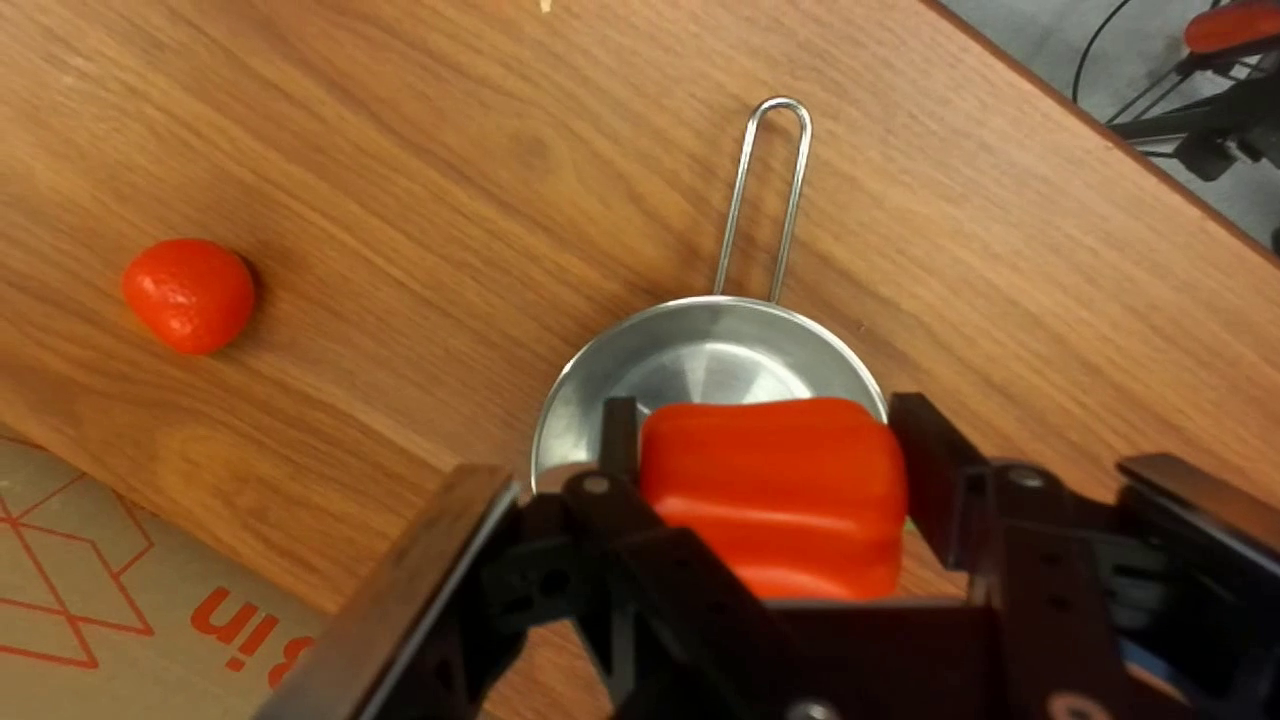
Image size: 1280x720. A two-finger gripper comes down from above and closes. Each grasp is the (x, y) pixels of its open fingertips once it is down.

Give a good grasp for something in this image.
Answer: [[184, 207], [242, 372]]

